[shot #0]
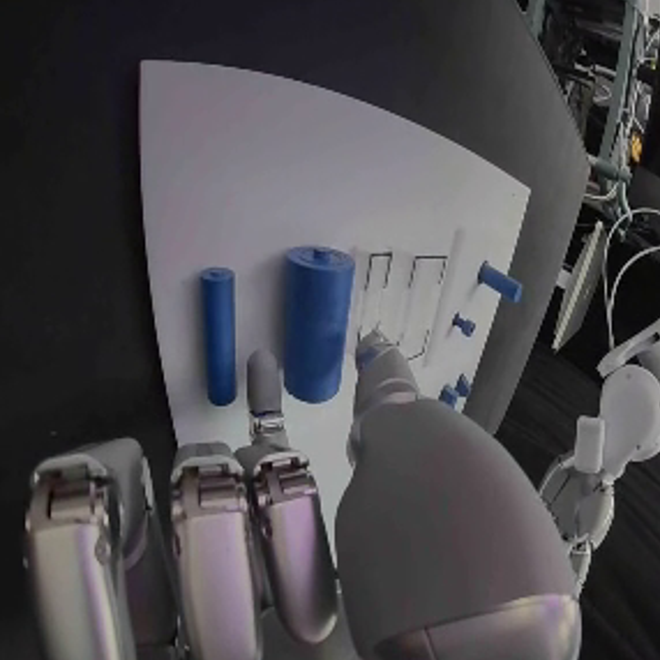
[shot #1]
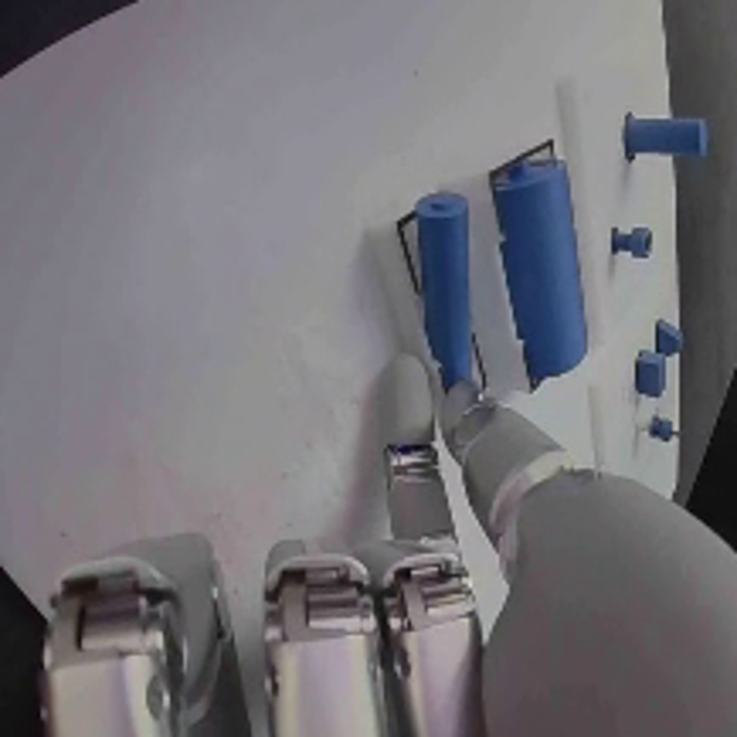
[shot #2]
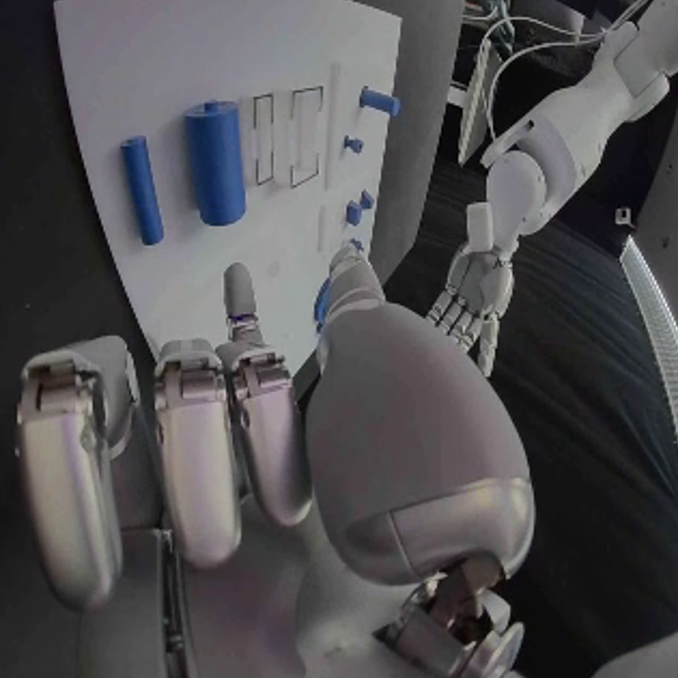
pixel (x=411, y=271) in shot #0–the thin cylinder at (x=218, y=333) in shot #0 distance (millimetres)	140
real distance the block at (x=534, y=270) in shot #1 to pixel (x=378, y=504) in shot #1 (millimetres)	80
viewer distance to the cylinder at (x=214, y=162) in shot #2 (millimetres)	145
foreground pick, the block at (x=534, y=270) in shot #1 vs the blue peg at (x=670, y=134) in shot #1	block
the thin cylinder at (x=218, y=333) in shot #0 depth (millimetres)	126
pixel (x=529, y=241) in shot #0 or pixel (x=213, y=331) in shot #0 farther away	pixel (x=529, y=241) in shot #0
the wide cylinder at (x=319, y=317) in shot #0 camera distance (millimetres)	143
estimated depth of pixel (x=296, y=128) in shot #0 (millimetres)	136
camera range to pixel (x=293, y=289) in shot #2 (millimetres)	330
